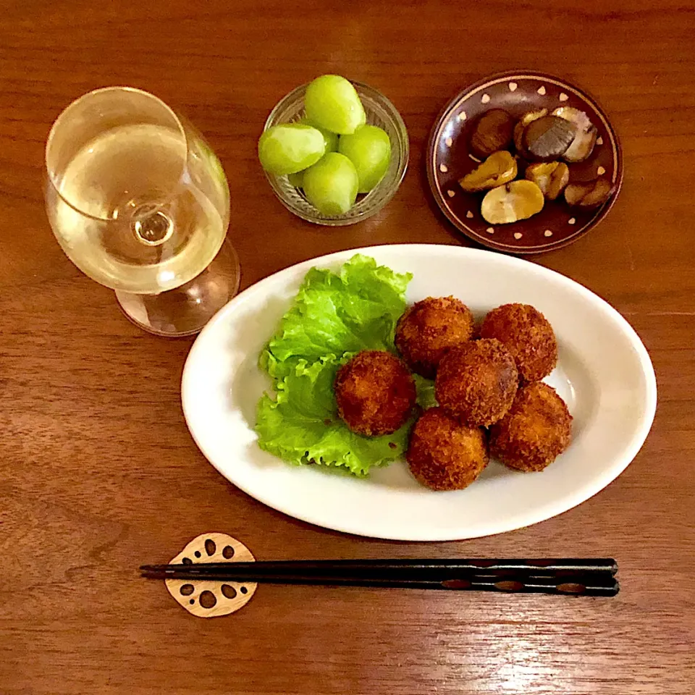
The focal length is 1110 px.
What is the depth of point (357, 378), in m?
0.505
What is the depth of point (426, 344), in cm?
51.3
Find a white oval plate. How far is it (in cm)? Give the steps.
Position in the image: (392, 490)
Edges: (185, 414), (656, 392)
Size in pixels = sqrt((656 - 185)^2 + (414 - 392)^2) = 472 px
Real size ≈ 21.9 cm
Depth = focal length * real size / size in pixels = 1110 * 21.9 / 472 = 51.5 cm
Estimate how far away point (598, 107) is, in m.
0.542
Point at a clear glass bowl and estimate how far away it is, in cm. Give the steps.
Position in the image: (365, 200)
Edges: (282, 203), (401, 118)
Size in pixels = sqrt((401 - 282)^2 + (203 - 118)^2) = 146 px
Real size ≈ 7.1 cm
Depth = focal length * real size / size in pixels = 1110 * 7.1 / 146 = 54.0 cm
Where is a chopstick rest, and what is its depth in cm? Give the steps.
Position in the image: (208, 589)
Edges: (202, 617), (222, 533)
Size in pixels = sqrt((222 - 202)^2 + (617 - 533)^2) = 86 px
Real size ≈ 4.0 cm
Depth = focal length * real size / size in pixels = 1110 * 4.0 / 86 = 51.6 cm
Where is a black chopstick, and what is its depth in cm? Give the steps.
Position in the image: (412, 573)
Edges: (140, 569), (615, 580)
Size in pixels = sqrt((615 - 140)^2 + (580 - 569)^2) = 475 px
Real size ≈ 21.9 cm
Depth = focal length * real size / size in pixels = 1110 * 21.9 / 475 = 51.2 cm
